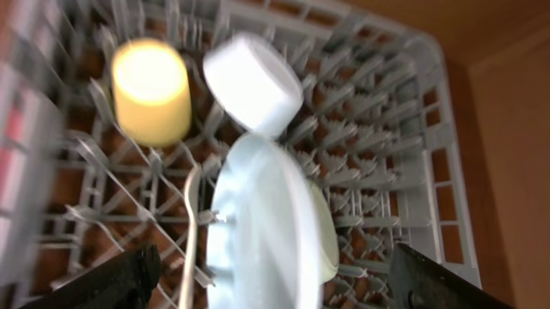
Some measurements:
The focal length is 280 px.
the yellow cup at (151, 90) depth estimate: 22.7 cm
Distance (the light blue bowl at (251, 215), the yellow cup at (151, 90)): 13.9 cm
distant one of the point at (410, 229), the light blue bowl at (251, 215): the point at (410, 229)
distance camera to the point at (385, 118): 43.3 cm
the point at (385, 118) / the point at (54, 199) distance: 43.4 cm
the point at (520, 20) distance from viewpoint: 49.0 cm
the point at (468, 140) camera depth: 55.0 cm
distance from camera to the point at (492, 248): 50.1 cm
